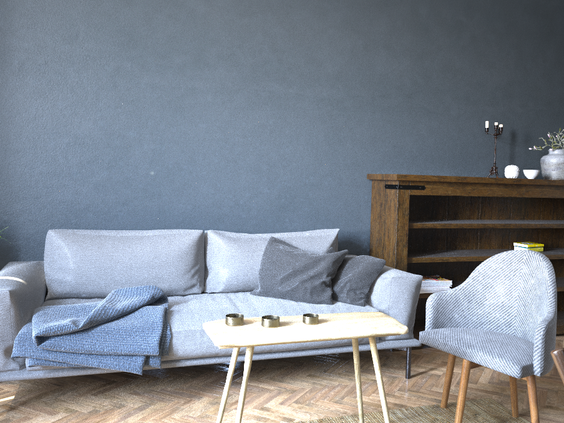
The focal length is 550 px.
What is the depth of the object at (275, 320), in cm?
217.5
